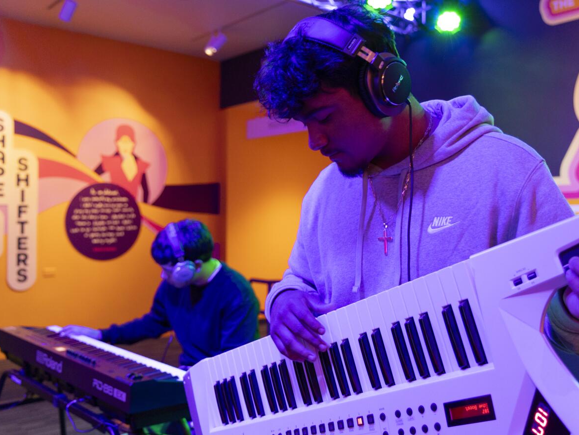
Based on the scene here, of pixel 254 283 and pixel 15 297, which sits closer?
pixel 15 297

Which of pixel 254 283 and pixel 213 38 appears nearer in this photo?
pixel 213 38

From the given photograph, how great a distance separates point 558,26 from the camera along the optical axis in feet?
12.1

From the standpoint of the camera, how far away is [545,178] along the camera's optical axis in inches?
38.4

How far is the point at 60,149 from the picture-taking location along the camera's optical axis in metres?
5.76

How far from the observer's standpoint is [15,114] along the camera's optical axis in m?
5.49

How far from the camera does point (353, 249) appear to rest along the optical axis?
1.21m

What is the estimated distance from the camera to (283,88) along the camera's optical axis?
108 centimetres

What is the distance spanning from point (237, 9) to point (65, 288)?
3.44 m

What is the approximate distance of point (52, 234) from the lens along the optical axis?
5701 millimetres

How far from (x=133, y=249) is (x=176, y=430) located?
4.25 metres

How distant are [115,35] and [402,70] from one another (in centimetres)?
568

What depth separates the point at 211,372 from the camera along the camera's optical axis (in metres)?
1.30

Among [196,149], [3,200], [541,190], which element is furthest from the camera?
[196,149]

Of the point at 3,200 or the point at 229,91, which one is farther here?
the point at 229,91

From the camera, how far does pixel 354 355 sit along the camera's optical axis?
100 centimetres

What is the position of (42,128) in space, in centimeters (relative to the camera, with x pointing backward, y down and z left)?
(-566, -93, 261)

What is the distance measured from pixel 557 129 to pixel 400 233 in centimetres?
309

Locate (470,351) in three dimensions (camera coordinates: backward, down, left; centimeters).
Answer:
(-83, 21, -28)

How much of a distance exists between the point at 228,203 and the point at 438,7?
12.3 feet

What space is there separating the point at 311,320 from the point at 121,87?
5846mm

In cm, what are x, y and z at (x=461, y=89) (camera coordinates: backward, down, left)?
(-425, -101, -136)

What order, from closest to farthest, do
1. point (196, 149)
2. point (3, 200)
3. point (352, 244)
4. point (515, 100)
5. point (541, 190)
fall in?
point (541, 190)
point (352, 244)
point (515, 100)
point (3, 200)
point (196, 149)
